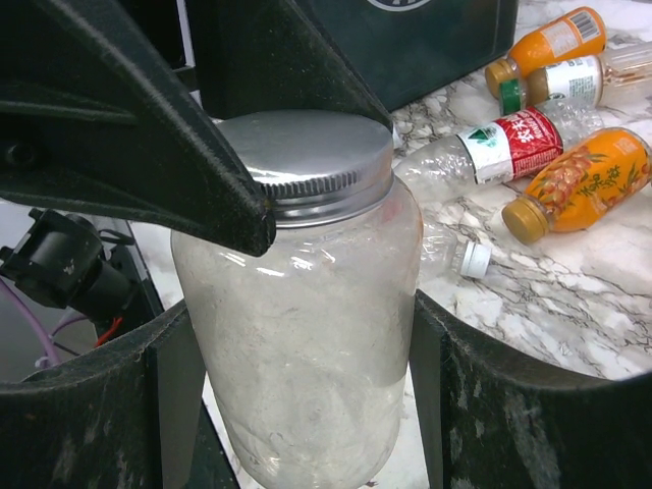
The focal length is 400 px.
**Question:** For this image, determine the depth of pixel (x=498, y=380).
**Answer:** Somewhere near 0.070 m.

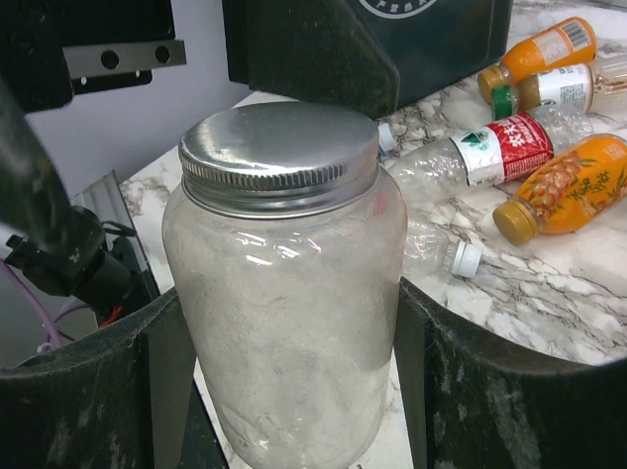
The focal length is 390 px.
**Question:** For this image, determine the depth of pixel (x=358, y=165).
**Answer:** Somewhere near 0.089 m.

